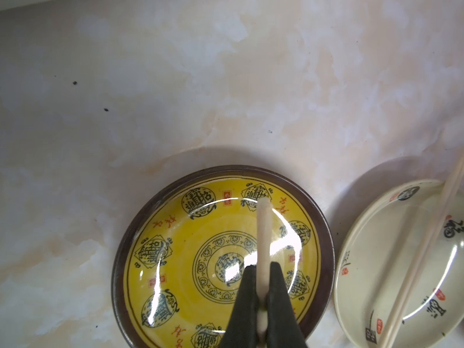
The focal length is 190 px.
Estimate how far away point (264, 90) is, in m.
0.139
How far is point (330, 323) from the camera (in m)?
0.176
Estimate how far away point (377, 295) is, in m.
0.177
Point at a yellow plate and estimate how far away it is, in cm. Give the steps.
Location: (187, 248)
Edge pixels: (113, 268), (332, 243)
Size in the image = sqrt((332 - 113)^2 + (268 - 243)^2) = 220 px
Actual size: about 14.6 cm
Depth = focal length * actual size / size in the image = 190 * 14.6 / 220 = 12.6 cm
